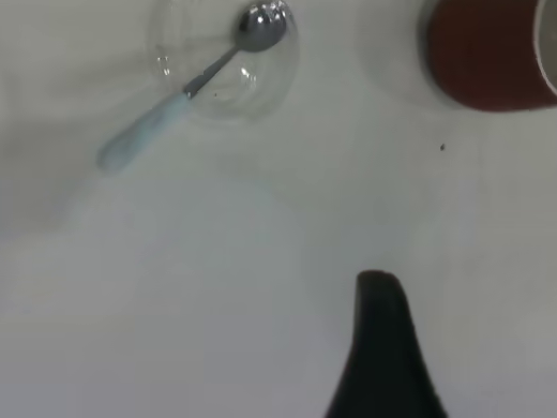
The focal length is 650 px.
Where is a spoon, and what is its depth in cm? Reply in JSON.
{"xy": [261, 27], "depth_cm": 39.1}
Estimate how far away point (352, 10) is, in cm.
42.4
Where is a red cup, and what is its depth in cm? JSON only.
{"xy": [521, 38], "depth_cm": 38.2}
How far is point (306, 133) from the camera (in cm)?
41.5
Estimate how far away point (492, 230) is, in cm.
50.5
